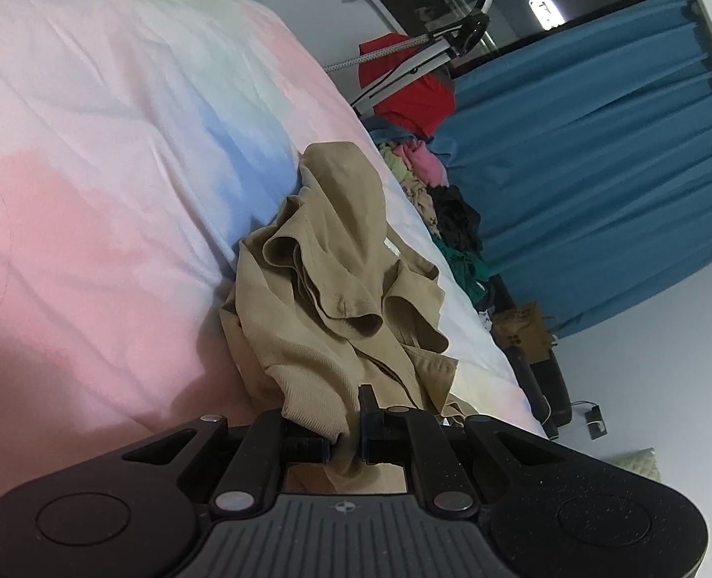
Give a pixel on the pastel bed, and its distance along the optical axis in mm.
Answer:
[93,155], 146 mm

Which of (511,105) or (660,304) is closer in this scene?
(511,105)

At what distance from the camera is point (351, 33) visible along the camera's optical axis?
132.0 cm

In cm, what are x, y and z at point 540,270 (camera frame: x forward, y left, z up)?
(181.2, -98.4, 10.7)

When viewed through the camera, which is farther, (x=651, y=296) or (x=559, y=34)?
(x=651, y=296)

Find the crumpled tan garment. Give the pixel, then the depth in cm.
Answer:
(338, 275), 23.0 cm

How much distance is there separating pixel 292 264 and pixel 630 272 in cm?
221.6

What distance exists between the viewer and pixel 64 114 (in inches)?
5.18

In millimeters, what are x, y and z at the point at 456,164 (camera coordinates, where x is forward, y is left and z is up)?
(1550, -446, 555)

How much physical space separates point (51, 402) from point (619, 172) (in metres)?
2.041

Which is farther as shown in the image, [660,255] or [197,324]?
[660,255]

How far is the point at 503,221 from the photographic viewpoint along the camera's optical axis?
1.721 meters

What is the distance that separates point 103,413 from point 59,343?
0.106 ft

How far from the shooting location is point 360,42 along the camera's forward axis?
1.341 metres

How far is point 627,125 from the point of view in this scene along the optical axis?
4.260 ft

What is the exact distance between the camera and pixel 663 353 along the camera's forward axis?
4.805 ft

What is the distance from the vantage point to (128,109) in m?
0.175

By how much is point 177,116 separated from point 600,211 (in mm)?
1945

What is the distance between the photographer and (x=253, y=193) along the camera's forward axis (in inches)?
10.02
